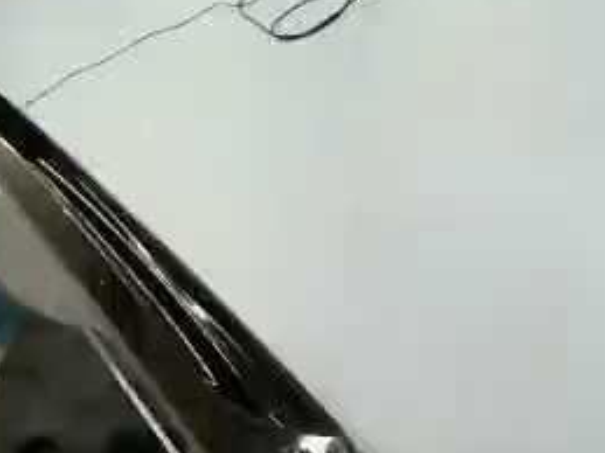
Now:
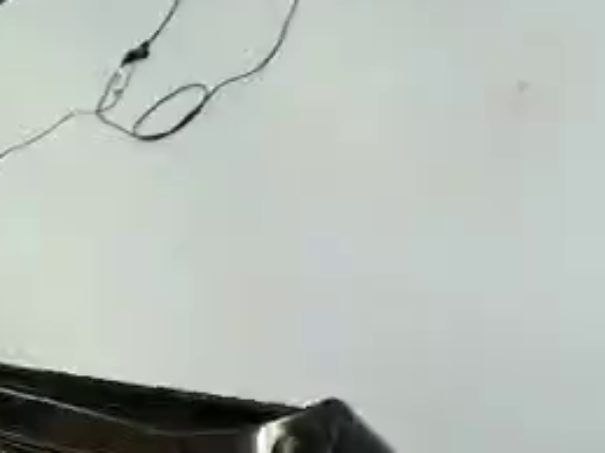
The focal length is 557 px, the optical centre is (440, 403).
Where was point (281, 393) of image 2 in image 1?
[374, 301]
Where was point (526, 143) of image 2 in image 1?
out of view
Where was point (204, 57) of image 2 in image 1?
out of view
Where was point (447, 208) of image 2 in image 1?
[570, 146]
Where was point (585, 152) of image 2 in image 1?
out of view
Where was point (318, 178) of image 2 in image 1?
[445, 98]
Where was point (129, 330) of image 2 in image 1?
[241, 219]
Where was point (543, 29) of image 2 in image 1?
out of view
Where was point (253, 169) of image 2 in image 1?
[381, 81]
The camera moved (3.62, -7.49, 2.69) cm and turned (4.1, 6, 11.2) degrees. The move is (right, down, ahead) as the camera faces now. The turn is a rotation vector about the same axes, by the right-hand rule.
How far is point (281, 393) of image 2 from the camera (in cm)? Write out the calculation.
Match in image 1: (374, 301)
Lens distortion: small
Without the rotation = (374, 301) rotated by (-4.1, -6, -11.2) degrees = (300, 360)
Shift in y = 360 - 393 = -33 px
Pixels from centre = 360 - 403 = -43 px
Depth = (focal length × move down - pixels from centre × move ahead) / shift = (557 × (-7.49) - (-43) × 2.69) / (-33) = (-4171.93 - (-115.67)) / (-33) = -4056.26 / (-33) = 122.9 cm
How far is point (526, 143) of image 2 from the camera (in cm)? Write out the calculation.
Match in image 1: out of view, so can't triangulate
Depth by eye ≈ 137.3 cm
